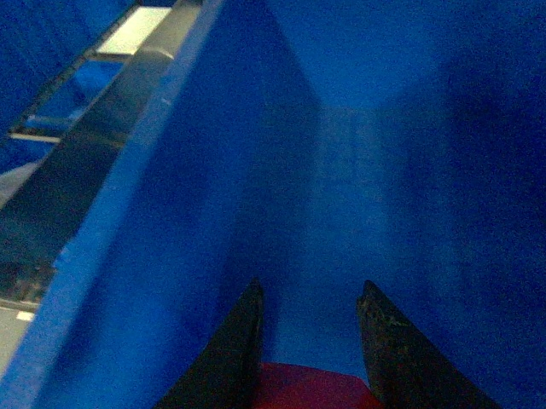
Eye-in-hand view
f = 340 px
Query: How far off is the red block at (308, 388) from whoever took this picture?
Result: About 7.1 centimeters from the camera.
Query: depth of the spot at (310, 191)
Result: Depth: 37.7 centimeters.
Query: The spot at (399, 334) nearer to the lens than the spot at (437, 213)? Answer yes or no.
Result: yes
Query: Could you estimate how far the spot at (268, 155) is from the camera?
Result: Roughly 40.9 centimeters.
Query: Check whether the distance from the camera to the spot at (401, 209) exceeds 10 centimeters. Answer yes or no.
Result: yes
Query: Depth to the spot at (496, 391), please.
Result: Maybe 25.8 centimeters.
